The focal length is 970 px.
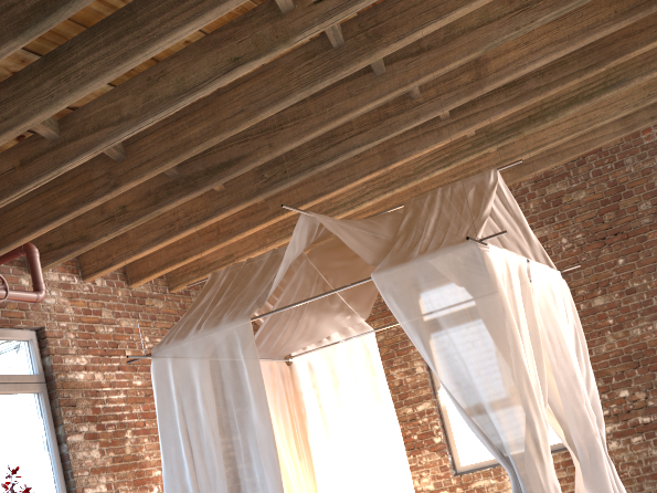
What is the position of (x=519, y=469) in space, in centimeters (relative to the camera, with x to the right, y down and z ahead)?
(99, 115, 495)

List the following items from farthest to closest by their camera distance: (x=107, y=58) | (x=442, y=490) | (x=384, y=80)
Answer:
(x=442, y=490) > (x=384, y=80) > (x=107, y=58)

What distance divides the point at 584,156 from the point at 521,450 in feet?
13.7

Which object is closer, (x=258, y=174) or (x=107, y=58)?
(x=107, y=58)

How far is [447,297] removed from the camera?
5188 millimetres

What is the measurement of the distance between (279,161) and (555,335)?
92.4 inches

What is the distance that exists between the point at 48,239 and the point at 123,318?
115 centimetres

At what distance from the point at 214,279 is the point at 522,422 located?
2.66 metres

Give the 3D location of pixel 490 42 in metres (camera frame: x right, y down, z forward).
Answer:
(0.94, -1.18, 5.83)

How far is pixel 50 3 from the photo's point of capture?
424cm

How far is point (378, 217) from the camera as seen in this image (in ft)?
20.4

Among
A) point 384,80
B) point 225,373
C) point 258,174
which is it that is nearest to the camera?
point 225,373

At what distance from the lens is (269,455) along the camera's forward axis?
5.51 meters

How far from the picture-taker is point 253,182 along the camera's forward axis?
716 centimetres

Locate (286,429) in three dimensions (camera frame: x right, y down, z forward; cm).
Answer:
(-31, 139, 731)

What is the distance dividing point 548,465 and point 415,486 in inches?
159

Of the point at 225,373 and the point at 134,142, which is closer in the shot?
the point at 225,373

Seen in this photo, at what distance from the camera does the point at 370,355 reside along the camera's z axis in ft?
24.0

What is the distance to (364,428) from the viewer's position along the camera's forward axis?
7230 mm

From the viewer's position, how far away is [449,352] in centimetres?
523

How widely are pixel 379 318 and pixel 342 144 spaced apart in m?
2.74

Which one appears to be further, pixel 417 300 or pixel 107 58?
pixel 417 300

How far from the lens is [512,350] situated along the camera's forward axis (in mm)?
5041
